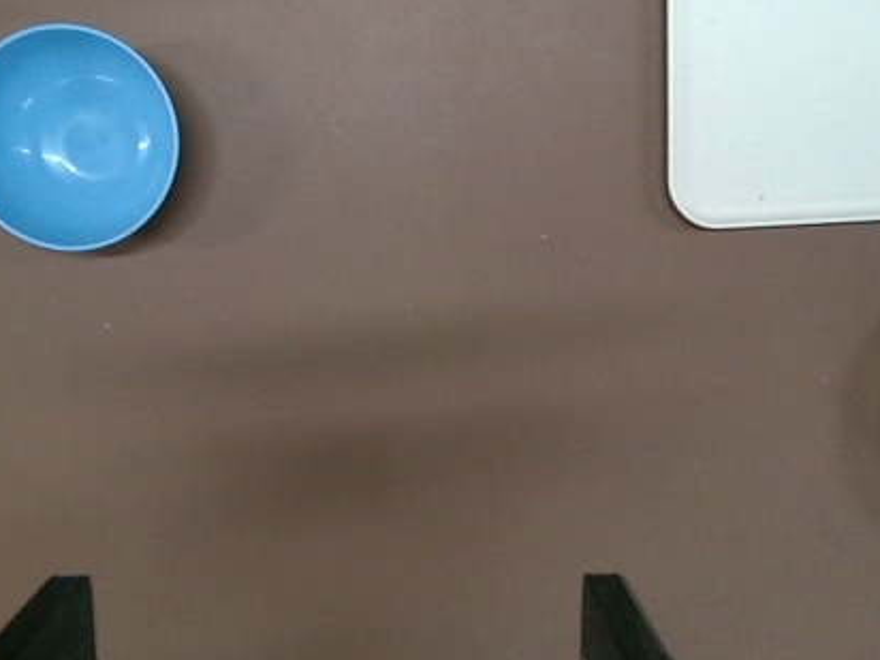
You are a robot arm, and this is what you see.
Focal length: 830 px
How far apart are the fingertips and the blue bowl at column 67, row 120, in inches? 17.6 inches
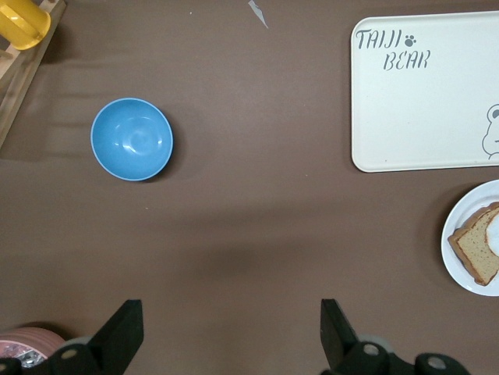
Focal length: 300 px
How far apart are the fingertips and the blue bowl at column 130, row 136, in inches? 17.6 inches
